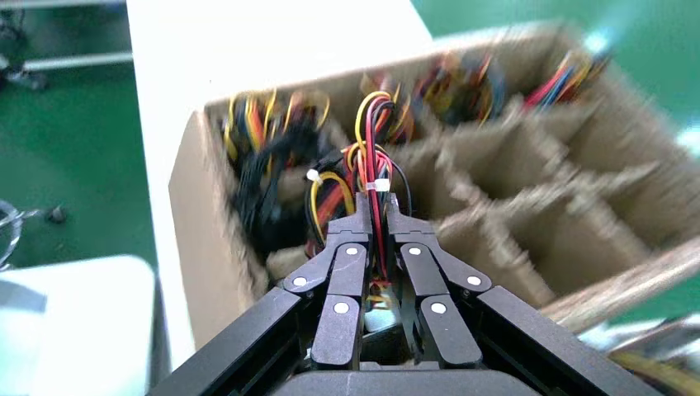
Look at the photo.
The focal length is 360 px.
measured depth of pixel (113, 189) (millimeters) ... 1198
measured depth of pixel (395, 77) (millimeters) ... 338
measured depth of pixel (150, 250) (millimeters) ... 1130
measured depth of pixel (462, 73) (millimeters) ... 338
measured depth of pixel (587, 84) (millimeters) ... 354
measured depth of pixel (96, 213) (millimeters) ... 1160
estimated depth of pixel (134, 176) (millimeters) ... 1224
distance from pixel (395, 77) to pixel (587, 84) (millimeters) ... 193
